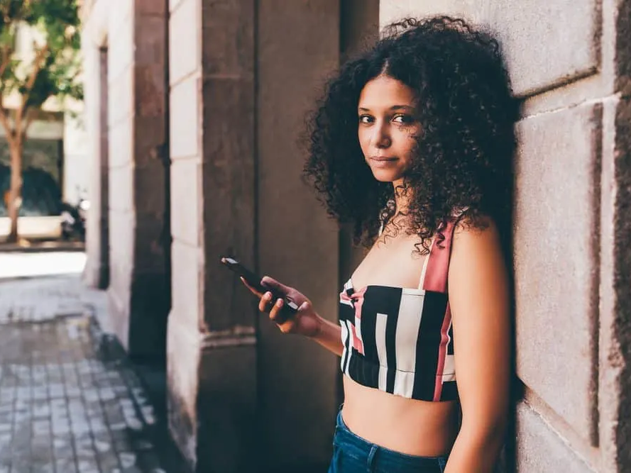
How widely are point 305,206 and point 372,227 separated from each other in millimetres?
2435

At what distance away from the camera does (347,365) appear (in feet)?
5.62

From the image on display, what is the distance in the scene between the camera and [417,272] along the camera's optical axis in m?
1.48

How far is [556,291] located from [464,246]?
0.69 feet

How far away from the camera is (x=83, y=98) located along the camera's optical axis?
18734 mm

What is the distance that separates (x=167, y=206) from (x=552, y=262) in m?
6.29

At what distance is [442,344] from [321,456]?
10.5ft

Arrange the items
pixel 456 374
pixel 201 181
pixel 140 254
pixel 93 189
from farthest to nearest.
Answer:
pixel 93 189
pixel 140 254
pixel 201 181
pixel 456 374

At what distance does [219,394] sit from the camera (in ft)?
13.9

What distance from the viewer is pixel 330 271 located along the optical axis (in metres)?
4.40

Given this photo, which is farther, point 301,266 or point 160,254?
point 160,254

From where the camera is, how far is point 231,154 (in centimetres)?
422

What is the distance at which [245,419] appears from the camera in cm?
427

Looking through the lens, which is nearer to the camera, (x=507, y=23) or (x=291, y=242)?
(x=507, y=23)

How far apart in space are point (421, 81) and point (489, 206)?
292 mm

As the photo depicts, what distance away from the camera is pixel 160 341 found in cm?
721

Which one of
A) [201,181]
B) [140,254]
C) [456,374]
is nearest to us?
[456,374]

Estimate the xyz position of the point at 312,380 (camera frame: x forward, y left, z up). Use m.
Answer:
(4.45, 0.02, -0.90)

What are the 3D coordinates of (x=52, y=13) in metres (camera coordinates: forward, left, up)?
(14.73, 5.45, 4.63)

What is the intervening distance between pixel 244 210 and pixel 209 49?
959mm

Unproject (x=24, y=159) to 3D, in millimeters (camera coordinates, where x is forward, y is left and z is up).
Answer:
(24244, 9915, 2612)

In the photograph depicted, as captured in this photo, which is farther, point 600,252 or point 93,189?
point 93,189

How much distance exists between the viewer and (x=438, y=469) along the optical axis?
4.91 ft
